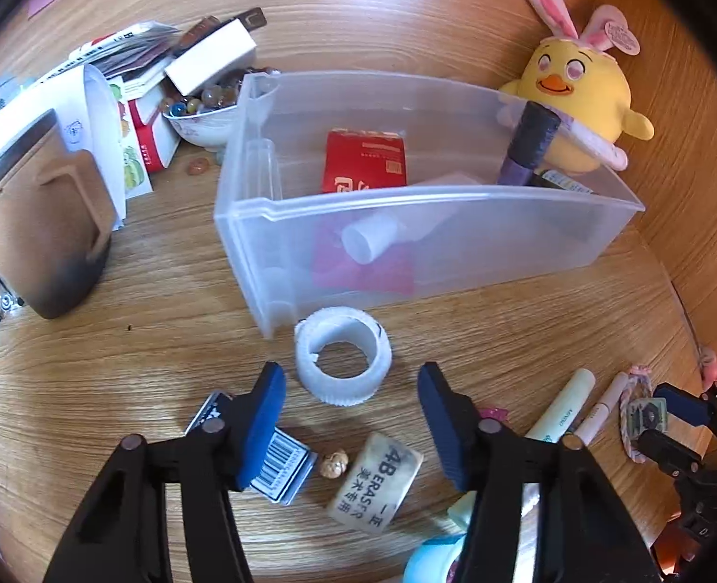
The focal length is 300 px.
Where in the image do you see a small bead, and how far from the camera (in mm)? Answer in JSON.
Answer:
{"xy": [335, 464], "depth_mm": 97}

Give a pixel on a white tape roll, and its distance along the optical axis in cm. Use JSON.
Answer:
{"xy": [342, 363], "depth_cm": 13.3}

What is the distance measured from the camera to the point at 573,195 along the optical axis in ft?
0.347

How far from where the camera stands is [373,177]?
18.2 centimetres

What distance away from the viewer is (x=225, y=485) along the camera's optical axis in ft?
0.186

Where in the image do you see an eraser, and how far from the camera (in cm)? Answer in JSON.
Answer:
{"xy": [376, 483], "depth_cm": 9.4}

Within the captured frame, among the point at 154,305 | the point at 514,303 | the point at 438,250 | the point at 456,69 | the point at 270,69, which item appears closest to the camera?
the point at 438,250

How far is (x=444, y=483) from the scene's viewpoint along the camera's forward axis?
104 millimetres

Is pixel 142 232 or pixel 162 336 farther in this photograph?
pixel 142 232

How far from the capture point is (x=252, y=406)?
0.268 feet

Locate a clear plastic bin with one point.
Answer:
(429,233)

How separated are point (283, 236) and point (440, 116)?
0.212 m

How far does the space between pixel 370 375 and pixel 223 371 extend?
7.1cm

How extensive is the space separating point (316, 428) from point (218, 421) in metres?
0.052

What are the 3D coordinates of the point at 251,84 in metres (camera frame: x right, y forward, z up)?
(-0.068, 0.145, 0.134)

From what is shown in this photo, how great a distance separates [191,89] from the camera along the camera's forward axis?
0.167 metres

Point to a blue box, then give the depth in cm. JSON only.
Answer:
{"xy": [280, 464], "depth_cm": 9.8}

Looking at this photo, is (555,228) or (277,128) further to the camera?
(277,128)

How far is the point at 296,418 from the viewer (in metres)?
0.116

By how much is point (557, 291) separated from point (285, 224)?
0.606 ft

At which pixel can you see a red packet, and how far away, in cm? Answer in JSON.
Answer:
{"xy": [365, 159], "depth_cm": 18.4}

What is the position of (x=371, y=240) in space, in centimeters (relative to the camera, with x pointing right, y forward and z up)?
(0.5, 10.0, 1.8)

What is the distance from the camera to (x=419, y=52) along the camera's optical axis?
25.1cm
